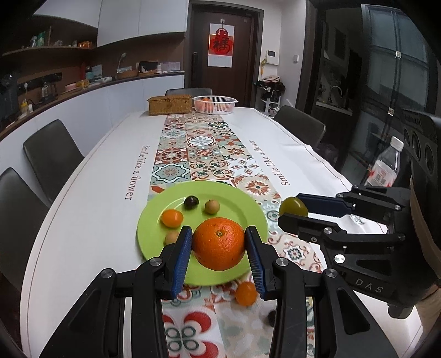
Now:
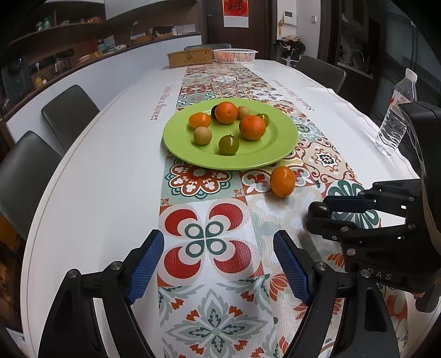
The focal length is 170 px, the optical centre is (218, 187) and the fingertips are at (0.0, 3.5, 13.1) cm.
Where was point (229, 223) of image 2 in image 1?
[200, 327]
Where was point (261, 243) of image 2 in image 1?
[227, 342]
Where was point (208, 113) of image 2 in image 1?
[180, 207]
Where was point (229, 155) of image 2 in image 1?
[200, 264]
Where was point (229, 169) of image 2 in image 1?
[199, 285]
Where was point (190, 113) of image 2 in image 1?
[163, 205]
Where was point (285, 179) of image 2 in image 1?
[248, 296]
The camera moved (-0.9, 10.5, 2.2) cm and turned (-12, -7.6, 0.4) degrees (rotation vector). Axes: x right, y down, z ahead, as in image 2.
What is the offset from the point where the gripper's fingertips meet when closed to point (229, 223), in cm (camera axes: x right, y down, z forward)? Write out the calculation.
In image 1: (200, 327)
Lens distortion: too large to triangulate
Estimated depth ≈ 17.3 cm
Right of the camera = (x - centre x) * depth / focal length = (229 - 218) * 17.3 / 170 = 1.1 cm
Down from the camera = (y - centre y) * depth / focal length = (223 - 187) * 17.3 / 170 = 3.7 cm
From the fingertips = (right, down, depth) - fingertips = (1.1, 3.7, 17.3) - (0.0, 3.5, 13.1) = (1.1, 0.2, 4.2) cm
Between the fingers? no
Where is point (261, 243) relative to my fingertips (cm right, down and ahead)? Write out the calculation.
In image 1: (227, 342)
Lens distortion: too large to triangulate
Estimated depth ≈ 15.7 cm
Right of the camera ≈ 4.3 cm
Down from the camera ≈ 5.5 cm
From the fingertips = (right, down, depth) - fingertips = (4.3, 5.5, 15.7) - (0.0, 3.5, 13.1) = (4.3, 2.0, 2.6) cm
Between the fingers? no
